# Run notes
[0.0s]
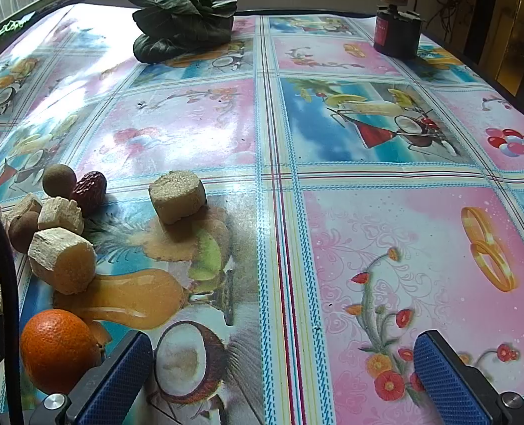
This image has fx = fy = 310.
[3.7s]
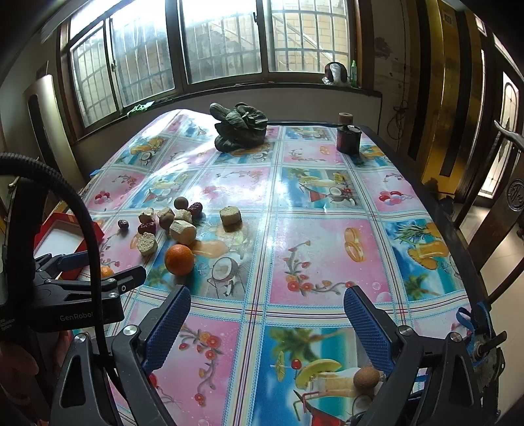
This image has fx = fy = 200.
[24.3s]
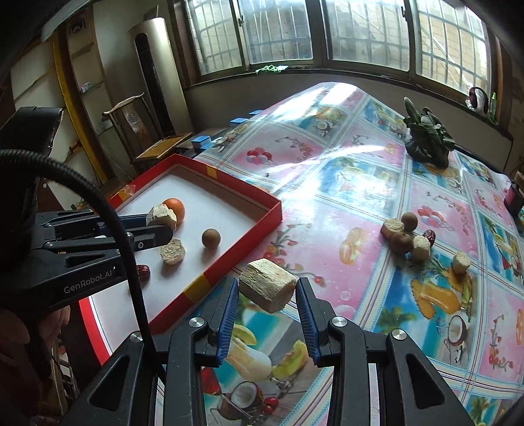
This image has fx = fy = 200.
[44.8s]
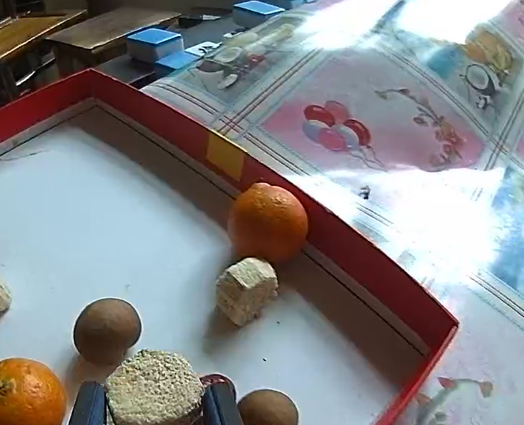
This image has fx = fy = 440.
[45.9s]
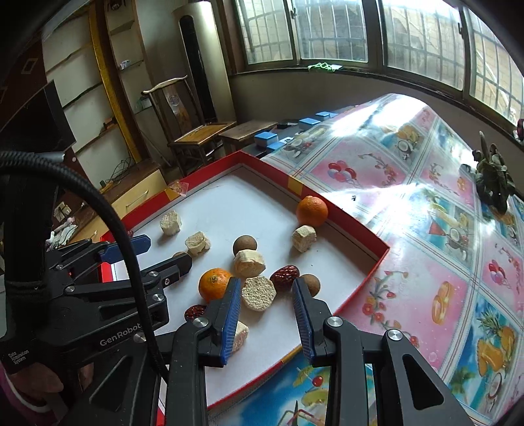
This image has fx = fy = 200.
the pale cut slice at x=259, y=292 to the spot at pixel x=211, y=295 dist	1.6 inches
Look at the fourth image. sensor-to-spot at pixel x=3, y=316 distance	6.4 inches
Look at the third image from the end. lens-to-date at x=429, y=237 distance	6.7 inches
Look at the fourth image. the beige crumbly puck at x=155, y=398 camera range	4.2 inches
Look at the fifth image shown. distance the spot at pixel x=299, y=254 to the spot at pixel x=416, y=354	6.2 inches
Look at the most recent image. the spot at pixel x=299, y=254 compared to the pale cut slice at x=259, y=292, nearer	the pale cut slice at x=259, y=292
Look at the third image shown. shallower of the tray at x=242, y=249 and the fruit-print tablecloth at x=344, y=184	the tray
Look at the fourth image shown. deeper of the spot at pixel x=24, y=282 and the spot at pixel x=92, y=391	the spot at pixel x=24, y=282
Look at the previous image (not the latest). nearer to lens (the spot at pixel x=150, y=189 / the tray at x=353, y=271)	the tray at x=353, y=271
